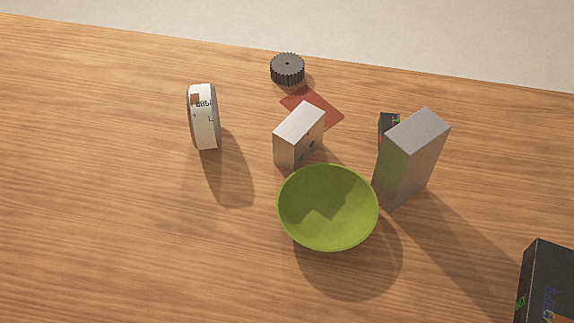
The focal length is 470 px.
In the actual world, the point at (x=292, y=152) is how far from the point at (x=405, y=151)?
0.148 meters
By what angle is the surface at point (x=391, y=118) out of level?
0 degrees
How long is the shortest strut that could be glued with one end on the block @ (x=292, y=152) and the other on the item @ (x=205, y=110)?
0.068 meters
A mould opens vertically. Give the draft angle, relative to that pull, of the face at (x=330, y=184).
49 degrees
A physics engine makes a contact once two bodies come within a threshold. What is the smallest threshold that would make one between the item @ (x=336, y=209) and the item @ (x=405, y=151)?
0.006 meters
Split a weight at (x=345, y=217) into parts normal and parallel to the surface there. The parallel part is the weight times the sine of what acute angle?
0 degrees
